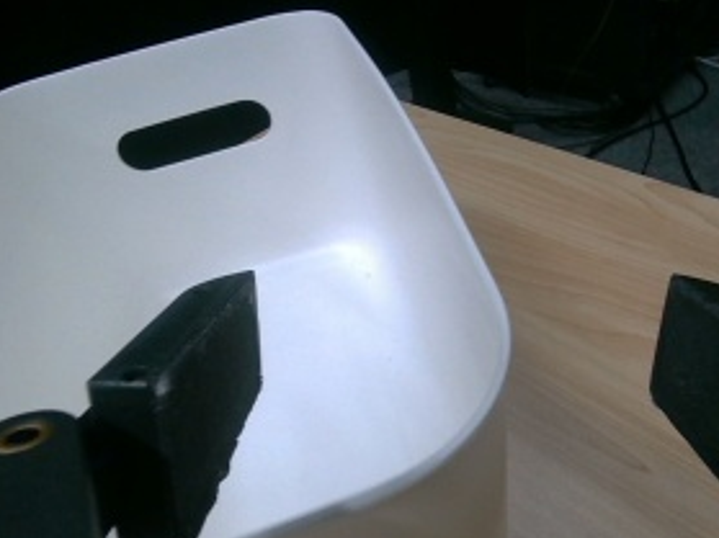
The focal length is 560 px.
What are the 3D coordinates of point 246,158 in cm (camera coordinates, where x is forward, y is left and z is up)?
(33.0, 6.5, 6.4)

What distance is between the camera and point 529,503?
0.23 m

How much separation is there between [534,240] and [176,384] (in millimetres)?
303

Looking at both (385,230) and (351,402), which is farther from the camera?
(385,230)

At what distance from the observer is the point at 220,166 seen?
330 millimetres

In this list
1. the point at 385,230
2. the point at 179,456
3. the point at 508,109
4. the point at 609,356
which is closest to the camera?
the point at 179,456

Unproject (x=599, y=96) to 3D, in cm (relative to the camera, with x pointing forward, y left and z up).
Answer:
(142.7, -62.6, 45.1)

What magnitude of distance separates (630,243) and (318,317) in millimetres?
190

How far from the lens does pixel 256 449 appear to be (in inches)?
10.64

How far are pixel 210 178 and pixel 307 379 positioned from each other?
131 millimetres

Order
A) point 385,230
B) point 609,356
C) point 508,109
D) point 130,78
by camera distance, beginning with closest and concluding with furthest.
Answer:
point 609,356
point 130,78
point 385,230
point 508,109

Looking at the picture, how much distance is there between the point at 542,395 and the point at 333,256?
0.16 m

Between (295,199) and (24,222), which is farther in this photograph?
(295,199)

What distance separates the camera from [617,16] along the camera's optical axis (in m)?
1.25

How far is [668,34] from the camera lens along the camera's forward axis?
1.45m

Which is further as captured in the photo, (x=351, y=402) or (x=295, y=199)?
(x=295, y=199)

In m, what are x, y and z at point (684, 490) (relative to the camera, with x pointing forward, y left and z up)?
(0.215, -0.132, -0.090)

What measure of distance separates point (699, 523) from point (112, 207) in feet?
1.07

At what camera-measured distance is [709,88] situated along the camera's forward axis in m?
1.53

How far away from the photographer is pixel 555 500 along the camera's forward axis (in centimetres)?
22.4

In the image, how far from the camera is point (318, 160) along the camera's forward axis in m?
0.33

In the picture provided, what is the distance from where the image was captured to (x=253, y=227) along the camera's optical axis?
355mm

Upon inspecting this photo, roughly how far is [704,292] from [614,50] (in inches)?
57.74
